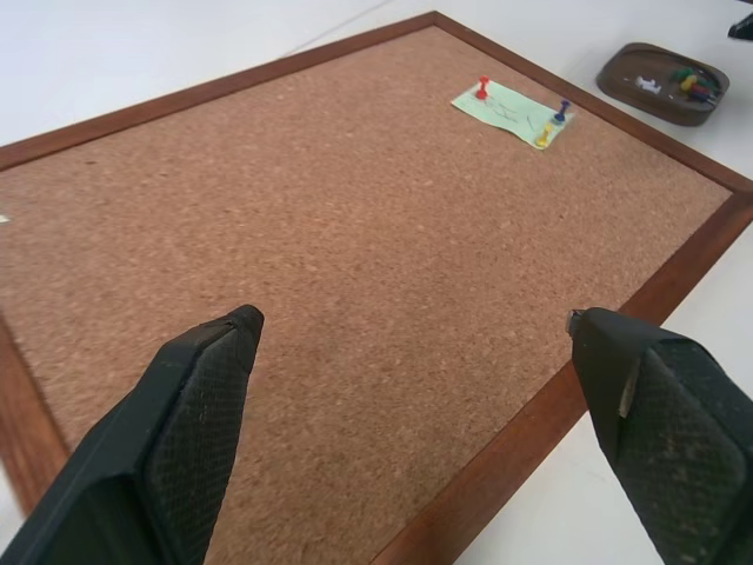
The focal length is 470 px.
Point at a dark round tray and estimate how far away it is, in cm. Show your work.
Location: (650, 73)
Edges: (607, 61), (717, 105)
Apparent size = sqrt((717 - 607)**2 + (105 - 61)**2) = 118 px
Actual size ~ 8.8 cm
Depth = focal length * actual size / apparent size = 470 * 8.8 / 118 = 35.1 cm
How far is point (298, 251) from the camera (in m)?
0.22
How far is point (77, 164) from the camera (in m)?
0.24
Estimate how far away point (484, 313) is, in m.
0.21
